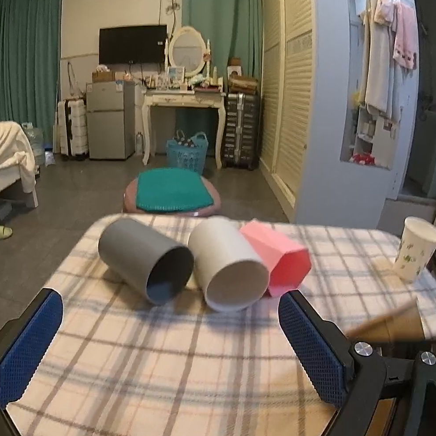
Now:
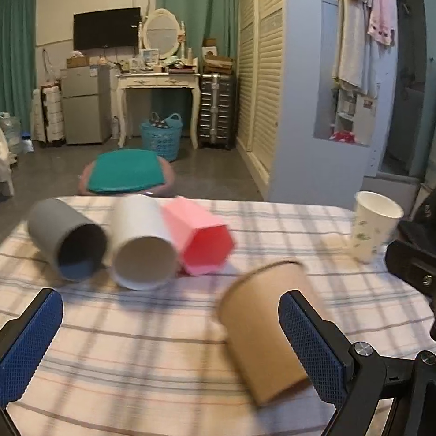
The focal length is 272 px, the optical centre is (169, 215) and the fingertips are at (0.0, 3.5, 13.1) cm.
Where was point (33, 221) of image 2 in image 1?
[107, 240]
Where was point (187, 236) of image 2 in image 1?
[277, 260]
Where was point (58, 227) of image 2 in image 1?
[145, 249]
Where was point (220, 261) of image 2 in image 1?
[297, 283]
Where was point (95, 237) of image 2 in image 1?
[181, 259]
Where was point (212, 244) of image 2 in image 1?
[293, 267]
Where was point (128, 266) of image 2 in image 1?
[222, 289]
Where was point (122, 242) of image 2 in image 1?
[220, 266]
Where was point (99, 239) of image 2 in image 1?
[186, 262]
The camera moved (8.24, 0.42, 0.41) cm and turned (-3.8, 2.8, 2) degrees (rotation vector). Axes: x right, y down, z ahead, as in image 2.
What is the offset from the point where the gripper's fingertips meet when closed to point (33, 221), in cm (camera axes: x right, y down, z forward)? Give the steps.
Same point in image 1: (107, 240)
Lens distortion: too large to triangulate
Estimated depth ≈ 29.7 cm
Right of the camera ≈ -16.3 cm
Down from the camera ≈ 0.6 cm
From the fingertips = (right, down, depth) - fingertips = (-16.3, 0.6, 29.7) - (0.0, 3.5, 13.1) = (-16.3, -2.9, 16.6) cm
Between the fingers? no
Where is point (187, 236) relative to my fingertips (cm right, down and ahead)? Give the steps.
Same point in image 1: (277, 260)
Lens distortion: too large to triangulate
Estimated depth ≈ 27.8 cm
Right of the camera = (x - centre x) · depth / focal length = (187 - 169) · 27.8 / 272 = 1.8 cm
Down from the camera = (y - centre y) · depth / focal length = (236 - 215) · 27.8 / 272 = 2.1 cm
From the fingertips = (right, down, depth) - fingertips = (1.8, 2.1, 27.8) - (0.0, 3.5, 13.1) = (1.8, -1.4, 14.7) cm
Between the fingers? no
